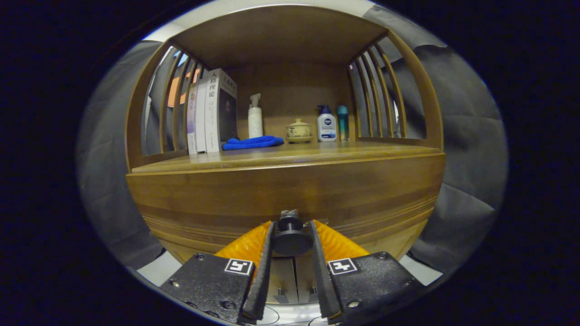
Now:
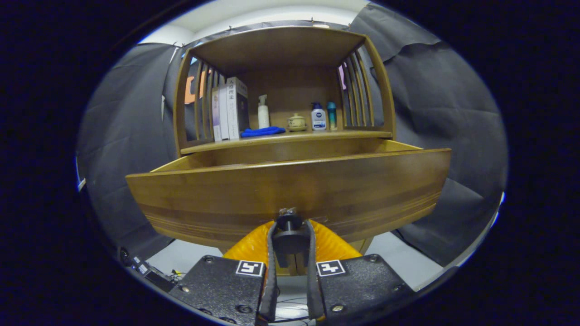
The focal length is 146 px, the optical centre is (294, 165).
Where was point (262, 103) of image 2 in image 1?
[254, 105]
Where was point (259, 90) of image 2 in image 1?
[252, 89]
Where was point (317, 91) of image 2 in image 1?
[325, 92]
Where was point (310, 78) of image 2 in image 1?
[316, 76]
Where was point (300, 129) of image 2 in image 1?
[303, 140]
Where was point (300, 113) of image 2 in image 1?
[304, 119]
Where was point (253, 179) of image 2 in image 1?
moved
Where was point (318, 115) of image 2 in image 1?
[326, 121]
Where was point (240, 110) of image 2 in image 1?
[224, 113]
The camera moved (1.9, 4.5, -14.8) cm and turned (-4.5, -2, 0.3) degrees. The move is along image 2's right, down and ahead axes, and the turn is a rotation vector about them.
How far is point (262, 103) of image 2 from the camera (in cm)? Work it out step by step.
Match in image 1: (254, 105)
Lens distortion: too large to triangulate
Depth ≈ 55.2 cm
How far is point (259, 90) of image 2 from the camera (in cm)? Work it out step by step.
Match in image 1: (252, 89)
Lens distortion: too large to triangulate
Depth ≈ 55.6 cm
